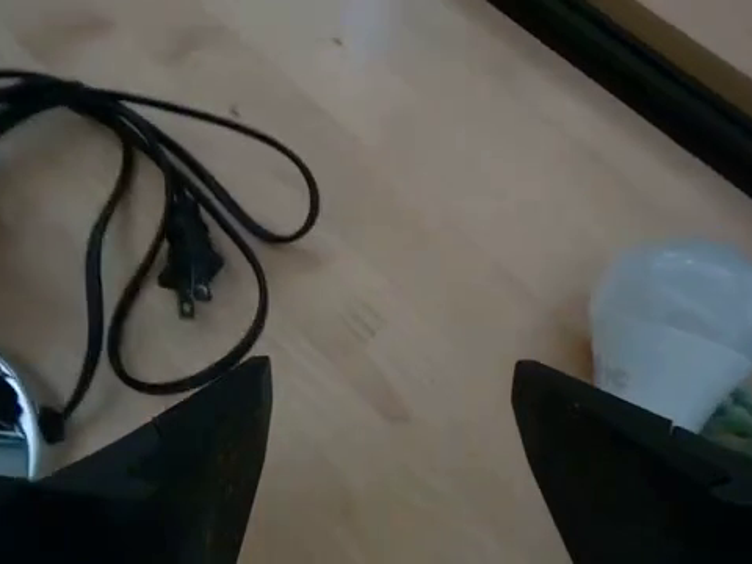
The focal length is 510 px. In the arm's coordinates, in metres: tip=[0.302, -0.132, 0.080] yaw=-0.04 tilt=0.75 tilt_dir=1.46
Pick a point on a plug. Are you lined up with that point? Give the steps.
Plug: at (195, 263)
Going straight down, the gripper lands at: (360, 419)
Gap right in the picture: about -0.064 m
Gap up in the picture: about 0.059 m
Picture right, in the arm's axes = (cos(yaw), sin(yaw)) = (cos(-0.04), sin(-0.04)) = (0.999, -0.040)
Picture up, in the arm's axes = (-sin(yaw), cos(yaw)) = (0.040, 0.999)
Move = gap right * picture right + gap up * picture up = -0.064 * (0.999, -0.040) + 0.059 * (0.040, 0.999) = (-0.062, 0.062) m
New position = tip + move = (0.302, -0.132) + (-0.062, 0.062) = (0.240, -0.070) m
Distance to move = sqrt((-0.062)^2 + 0.062^2) = 0.088 m
Lined up (within 0.02 m)? 0.088 >= 0.02, so no
